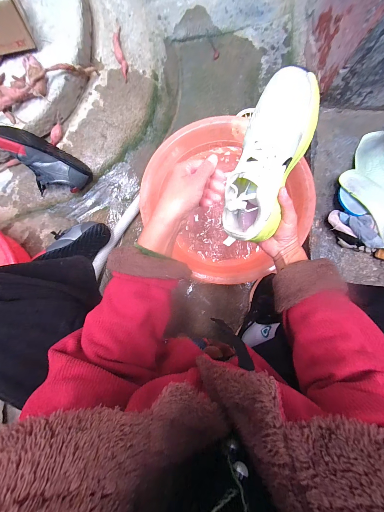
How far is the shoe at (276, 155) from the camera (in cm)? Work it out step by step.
Edges: (298, 66), (228, 245)
True size across the view ≈ 30.8 cm
Apparent size = √((298 - 228)² + (245 - 66)²) = 192 px
Focal length ≈ 220 px
Depth = focal length · true size / apparent size = 220 · 30.8 / 192 = 35.3 cm
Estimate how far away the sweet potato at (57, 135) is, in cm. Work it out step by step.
Edges: (61, 125), (51, 144)
True size across the view ≈ 6.2 cm
Apparent size = √((61 - 51)² + (144 - 125)²) = 21 px
Depth = focal length · true size / apparent size = 220 · 6.2 / 21 = 65.0 cm
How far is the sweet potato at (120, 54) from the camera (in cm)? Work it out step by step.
Edges: (115, 31), (126, 82)
True size across the view ≈ 15.9 cm
Apparent size = √((126 - 115)² + (82 - 31)²) = 52 px
Depth = focal length · true size / apparent size = 220 · 15.9 / 52 = 67.3 cm
